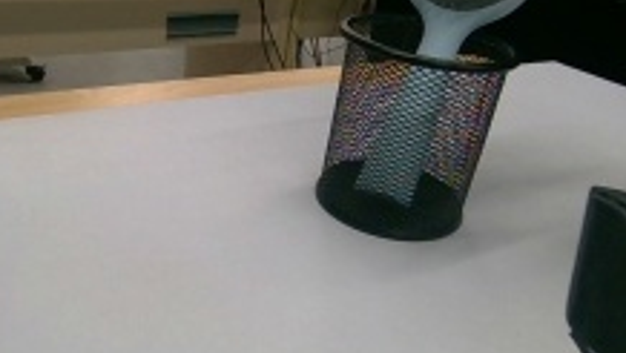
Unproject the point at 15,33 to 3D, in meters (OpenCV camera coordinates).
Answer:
(-0.678, -0.331, 1.337)

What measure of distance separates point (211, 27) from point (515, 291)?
1.439m

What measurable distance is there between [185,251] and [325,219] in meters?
0.084

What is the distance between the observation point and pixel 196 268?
28.3cm

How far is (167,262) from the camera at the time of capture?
0.928 feet

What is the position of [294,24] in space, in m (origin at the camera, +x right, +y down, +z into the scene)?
(-0.057, -0.426, 1.762)

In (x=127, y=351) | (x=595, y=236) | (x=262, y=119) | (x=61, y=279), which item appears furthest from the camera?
(x=262, y=119)

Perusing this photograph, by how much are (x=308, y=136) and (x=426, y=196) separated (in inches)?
5.22

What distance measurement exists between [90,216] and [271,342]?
11.9 cm

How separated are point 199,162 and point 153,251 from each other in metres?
0.100

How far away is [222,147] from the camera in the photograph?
40.3 centimetres

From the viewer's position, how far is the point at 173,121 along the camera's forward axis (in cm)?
42.9

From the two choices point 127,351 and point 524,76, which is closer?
point 127,351

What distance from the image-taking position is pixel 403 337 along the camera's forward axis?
10.50 inches

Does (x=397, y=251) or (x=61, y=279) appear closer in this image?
(x=61, y=279)

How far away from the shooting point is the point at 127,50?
1.526 metres

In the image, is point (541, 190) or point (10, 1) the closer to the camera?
point (541, 190)

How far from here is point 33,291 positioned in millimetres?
246

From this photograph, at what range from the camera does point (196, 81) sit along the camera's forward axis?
566 mm

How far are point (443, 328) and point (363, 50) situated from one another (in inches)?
5.18

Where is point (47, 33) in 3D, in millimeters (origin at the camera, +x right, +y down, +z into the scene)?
(-620, -338, 1380)

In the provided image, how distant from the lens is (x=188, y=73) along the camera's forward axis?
226.7cm

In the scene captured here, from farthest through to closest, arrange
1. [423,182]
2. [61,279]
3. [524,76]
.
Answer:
[524,76], [423,182], [61,279]
